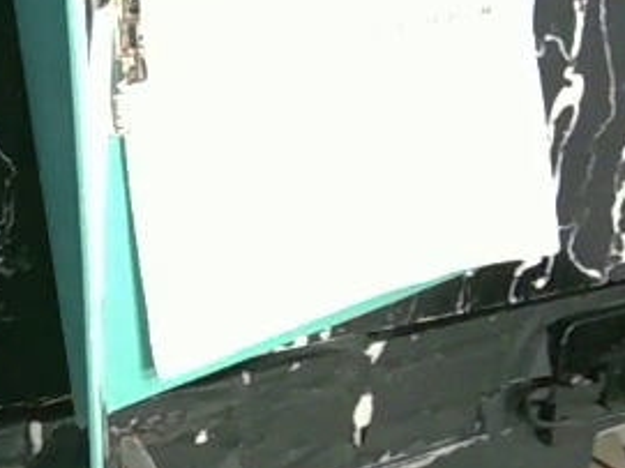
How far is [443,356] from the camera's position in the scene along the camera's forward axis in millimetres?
492

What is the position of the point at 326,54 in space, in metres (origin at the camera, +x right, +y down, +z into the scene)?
(0.003, -0.068, 0.397)

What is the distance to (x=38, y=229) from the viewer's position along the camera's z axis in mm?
329

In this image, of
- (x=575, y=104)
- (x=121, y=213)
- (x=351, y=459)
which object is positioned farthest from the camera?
(x=575, y=104)

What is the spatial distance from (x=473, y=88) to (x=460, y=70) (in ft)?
0.043

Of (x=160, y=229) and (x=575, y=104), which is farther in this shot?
(x=575, y=104)

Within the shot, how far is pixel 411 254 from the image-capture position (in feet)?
1.487

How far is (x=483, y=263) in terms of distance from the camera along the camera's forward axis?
19.38 inches

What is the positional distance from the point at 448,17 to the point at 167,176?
0.498ft

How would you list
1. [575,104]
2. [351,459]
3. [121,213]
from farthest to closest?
[575,104] > [351,459] > [121,213]

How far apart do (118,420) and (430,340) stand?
0.558ft

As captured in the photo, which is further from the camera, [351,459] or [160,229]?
[351,459]

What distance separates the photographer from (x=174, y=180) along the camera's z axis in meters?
0.358

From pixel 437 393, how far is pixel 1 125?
26.5cm

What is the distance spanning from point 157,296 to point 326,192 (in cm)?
8.7

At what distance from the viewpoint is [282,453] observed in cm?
43.2

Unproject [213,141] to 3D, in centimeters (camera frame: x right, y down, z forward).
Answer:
(-3.7, -3.3, 36.7)

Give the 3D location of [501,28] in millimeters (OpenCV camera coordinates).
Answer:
(78, -88, 466)

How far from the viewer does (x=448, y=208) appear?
0.465 metres

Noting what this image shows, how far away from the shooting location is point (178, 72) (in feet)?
1.156

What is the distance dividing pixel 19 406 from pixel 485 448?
0.271 metres

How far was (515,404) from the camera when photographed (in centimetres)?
53.7
